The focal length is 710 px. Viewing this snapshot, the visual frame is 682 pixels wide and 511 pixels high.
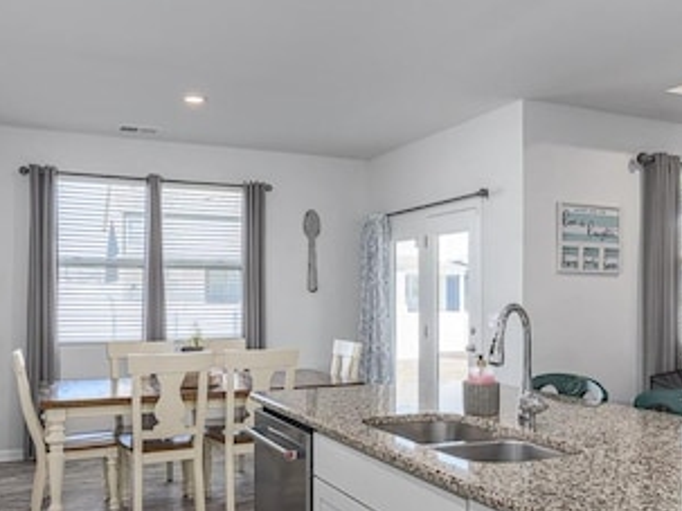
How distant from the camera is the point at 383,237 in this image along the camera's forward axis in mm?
6622

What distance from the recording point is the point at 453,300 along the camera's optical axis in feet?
19.0

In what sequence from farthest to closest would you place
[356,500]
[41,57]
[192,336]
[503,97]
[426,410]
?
[192,336] → [503,97] → [41,57] → [426,410] → [356,500]

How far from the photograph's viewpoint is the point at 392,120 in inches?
217

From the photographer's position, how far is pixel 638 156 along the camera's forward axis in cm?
531

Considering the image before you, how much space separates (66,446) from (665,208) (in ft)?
14.4

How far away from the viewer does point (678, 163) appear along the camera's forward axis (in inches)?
210

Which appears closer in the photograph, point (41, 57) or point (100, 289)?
point (41, 57)

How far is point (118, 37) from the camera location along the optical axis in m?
3.78

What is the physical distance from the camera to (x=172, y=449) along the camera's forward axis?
160 inches

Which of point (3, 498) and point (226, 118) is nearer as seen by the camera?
point (3, 498)

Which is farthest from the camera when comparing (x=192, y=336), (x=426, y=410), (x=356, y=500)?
(x=192, y=336)

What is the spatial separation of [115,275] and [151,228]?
0.50m

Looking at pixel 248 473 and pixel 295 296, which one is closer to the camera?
pixel 248 473

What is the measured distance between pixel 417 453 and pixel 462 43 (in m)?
2.66

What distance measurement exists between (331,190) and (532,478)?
5502mm

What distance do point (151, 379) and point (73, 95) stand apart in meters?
1.98

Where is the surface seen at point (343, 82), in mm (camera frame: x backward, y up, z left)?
(-4544, 1090, -18)

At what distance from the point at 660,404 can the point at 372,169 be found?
15.2 ft

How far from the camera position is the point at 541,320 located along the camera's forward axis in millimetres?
4879

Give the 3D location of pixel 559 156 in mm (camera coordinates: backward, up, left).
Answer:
(-5027, 695, -1551)

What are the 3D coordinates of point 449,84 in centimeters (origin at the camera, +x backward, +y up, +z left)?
(-458, 109, -70)

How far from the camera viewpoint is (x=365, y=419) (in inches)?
92.2
